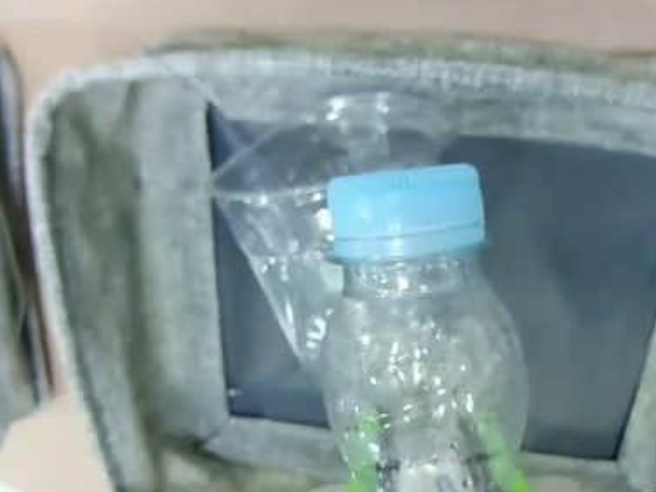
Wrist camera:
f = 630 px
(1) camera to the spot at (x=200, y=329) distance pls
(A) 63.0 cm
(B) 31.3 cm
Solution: (B) 31.3 cm
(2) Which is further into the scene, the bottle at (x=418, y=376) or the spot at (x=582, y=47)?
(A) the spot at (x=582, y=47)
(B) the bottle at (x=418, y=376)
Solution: (A) the spot at (x=582, y=47)
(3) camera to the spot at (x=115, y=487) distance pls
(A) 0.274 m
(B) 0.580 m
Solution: (A) 0.274 m
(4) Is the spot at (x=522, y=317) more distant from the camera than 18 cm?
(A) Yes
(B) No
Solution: (A) Yes
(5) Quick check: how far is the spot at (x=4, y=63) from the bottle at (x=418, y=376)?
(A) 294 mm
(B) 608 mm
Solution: (A) 294 mm
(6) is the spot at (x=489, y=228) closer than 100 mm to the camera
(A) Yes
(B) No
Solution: (B) No
